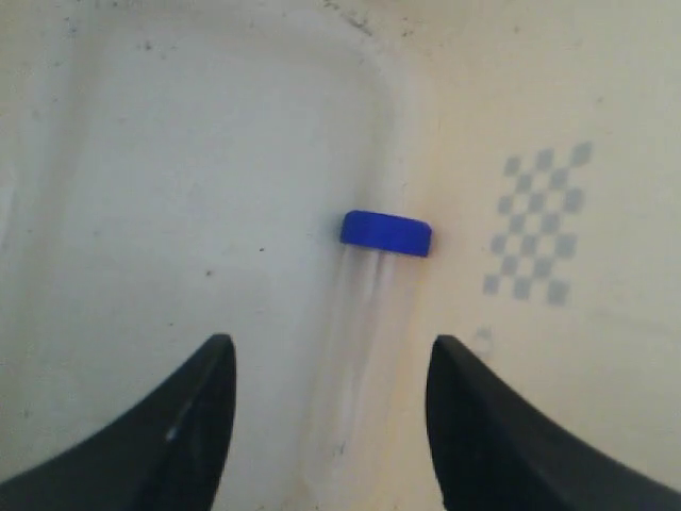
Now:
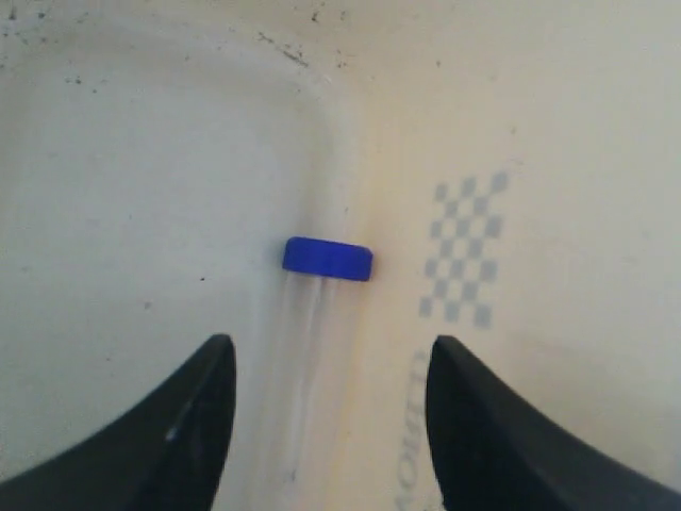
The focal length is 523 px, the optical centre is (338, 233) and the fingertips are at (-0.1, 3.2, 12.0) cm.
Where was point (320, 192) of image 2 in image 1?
[379, 165]
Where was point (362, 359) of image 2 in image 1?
[420, 335]
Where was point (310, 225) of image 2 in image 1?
[367, 198]
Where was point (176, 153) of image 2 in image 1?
[238, 122]
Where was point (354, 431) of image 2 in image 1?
[409, 406]
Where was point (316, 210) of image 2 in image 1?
[375, 183]
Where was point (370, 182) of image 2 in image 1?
[432, 155]
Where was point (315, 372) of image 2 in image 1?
[370, 347]
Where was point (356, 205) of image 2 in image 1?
[416, 179]
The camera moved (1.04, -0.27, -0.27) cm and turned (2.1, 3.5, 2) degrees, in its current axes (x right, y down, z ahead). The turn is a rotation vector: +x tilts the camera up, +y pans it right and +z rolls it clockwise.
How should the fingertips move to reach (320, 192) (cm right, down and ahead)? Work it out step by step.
Same point in image 1: (379, 165)
Lens distortion: small
Without the rotation = (379, 165) rotated by (-2.1, -3.5, -2) degrees = (345, 184)
Parallax in x = 345 - 320 = 25 px
Pixels from centre = 345 - 338 = 7 px
Depth = (focal length * move right - pixels from centre * move ahead) / parallax = (523 * 1.04 - 7 * (-0.27)) / 25 = (543.92 - (-1.89)) / 25 = 545.81 / 25 = 21.8 cm
Right of the camera = (x - centre x) * depth / focal length = (320 - 338) * 21.8 / 523 = -0.8 cm
Down from the camera = (y - centre y) * depth / focal length = (192 - 233) * 21.8 / 523 = -1.7 cm
From the fingertips = (right, down, depth) - fingertips = (-0.8, -1.7, 21.8) - (-0.1, 3.2, 12.0) = (-0.7, -4.9, 9.8) cm
Between the fingers? no
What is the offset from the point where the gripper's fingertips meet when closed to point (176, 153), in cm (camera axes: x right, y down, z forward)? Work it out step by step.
Same point in image 1: (238, 122)
Lens distortion: small
Without the rotation = (238, 122) rotated by (-2.1, -3.5, -2) degrees = (202, 145)
Parallax in x = 202 - 176 = 26 px
Pixels from centre = 202 - 338 = -136 px
Depth = (focal length * move right - pixels from centre * move ahead) / parallax = (523 * 1.04 - (-136) * (-0.27)) / 26 = (543.92 - 36.72) / 26 = 507.2 / 26 = 19.5 cm
Right of the camera = (x - centre x) * depth / focal length = (176 - 338) * 19.5 / 523 = -6.0 cm
Down from the camera = (y - centre y) * depth / focal length = (153 - 233) * 19.5 / 523 = -3.0 cm
From the fingertips = (right, down, depth) - fingertips = (-6.0, -3.0, 19.5) - (-0.1, 3.2, 12.0) = (-5.9, -6.2, 7.5) cm
Between the fingers? no
